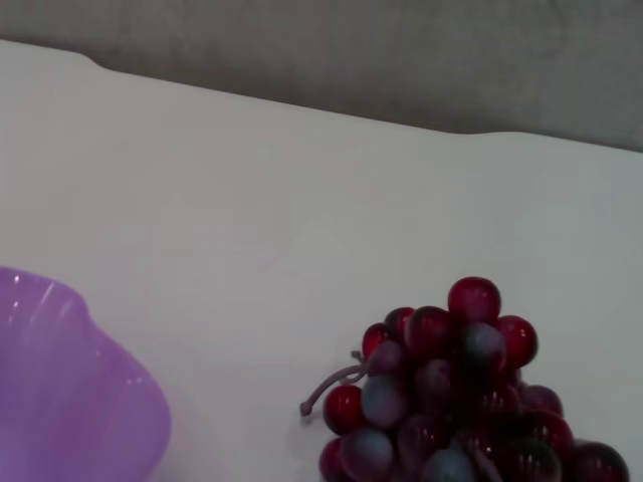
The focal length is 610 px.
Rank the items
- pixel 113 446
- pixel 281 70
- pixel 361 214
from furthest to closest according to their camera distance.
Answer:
pixel 281 70
pixel 361 214
pixel 113 446

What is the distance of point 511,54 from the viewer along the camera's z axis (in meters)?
0.46

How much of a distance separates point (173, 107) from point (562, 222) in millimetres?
332

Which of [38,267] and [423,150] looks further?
[423,150]

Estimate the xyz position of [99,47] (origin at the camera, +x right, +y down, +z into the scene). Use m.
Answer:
(-0.224, -0.191, 0.603)

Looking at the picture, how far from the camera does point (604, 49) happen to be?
17.19 inches

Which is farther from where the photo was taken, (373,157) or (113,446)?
(373,157)

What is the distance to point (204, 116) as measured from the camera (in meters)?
0.52

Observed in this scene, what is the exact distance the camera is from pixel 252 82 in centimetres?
56.1

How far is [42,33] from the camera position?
2.034 feet

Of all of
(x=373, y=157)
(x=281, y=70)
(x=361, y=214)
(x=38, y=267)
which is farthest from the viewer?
(x=281, y=70)

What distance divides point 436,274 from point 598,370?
0.10 metres

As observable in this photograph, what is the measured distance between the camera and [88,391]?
0.733 ft

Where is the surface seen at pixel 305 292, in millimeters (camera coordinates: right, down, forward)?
(-12, 28, 338)

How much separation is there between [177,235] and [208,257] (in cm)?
3.1

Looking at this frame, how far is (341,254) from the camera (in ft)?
1.21

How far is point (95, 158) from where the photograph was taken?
0.45 meters

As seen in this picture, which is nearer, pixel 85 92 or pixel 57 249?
pixel 57 249

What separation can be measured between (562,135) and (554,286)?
18.1 centimetres

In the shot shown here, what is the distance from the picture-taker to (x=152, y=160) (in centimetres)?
45.4

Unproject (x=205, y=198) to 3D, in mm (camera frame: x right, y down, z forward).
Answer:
(-84, -30, 415)

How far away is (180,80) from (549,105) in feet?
1.11

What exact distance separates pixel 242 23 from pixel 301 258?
0.871 ft
